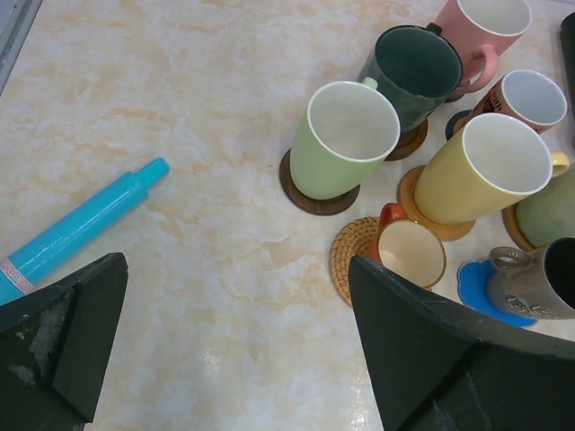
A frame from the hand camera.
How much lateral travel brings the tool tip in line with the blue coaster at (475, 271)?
Something like 25.2 cm to the right.
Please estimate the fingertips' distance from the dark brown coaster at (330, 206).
roughly 27.7 cm
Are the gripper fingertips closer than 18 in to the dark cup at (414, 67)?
Yes
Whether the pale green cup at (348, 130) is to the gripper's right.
Yes
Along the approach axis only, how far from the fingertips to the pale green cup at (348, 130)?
Roughly 22.4 cm.
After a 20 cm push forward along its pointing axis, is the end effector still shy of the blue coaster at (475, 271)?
No
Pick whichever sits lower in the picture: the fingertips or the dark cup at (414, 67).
The fingertips are lower in the picture.
